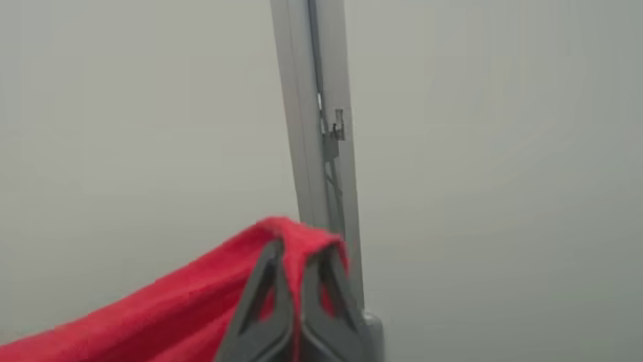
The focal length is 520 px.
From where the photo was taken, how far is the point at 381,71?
551mm

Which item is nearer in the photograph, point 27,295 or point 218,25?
point 218,25

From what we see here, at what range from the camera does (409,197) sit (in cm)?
58.6

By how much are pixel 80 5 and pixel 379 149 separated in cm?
40.2

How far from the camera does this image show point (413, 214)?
1.939ft

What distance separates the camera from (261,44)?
0.57m

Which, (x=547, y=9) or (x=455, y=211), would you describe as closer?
(x=547, y=9)

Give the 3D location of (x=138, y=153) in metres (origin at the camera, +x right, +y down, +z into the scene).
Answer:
(-0.241, -0.035, 0.670)

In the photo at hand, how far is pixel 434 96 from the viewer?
541mm

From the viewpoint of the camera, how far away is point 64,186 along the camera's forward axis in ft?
2.40

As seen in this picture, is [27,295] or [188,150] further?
[27,295]

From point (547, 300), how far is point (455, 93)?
0.25 metres

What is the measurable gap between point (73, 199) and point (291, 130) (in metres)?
0.36

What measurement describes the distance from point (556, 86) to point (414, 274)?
10.00 inches

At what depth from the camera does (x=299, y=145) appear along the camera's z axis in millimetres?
599

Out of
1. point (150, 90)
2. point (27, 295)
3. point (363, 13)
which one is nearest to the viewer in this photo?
point (363, 13)

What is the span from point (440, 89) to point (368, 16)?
10.3 cm

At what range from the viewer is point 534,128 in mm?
519

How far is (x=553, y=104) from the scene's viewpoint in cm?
50.7

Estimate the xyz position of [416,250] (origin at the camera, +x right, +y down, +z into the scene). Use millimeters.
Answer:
(109, 81, 605)

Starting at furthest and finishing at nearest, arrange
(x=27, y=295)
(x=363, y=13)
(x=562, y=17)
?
(x=27, y=295) → (x=363, y=13) → (x=562, y=17)

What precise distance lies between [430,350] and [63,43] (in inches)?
23.83

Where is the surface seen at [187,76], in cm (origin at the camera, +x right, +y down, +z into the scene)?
(-16.0, -12.3, 61.1)
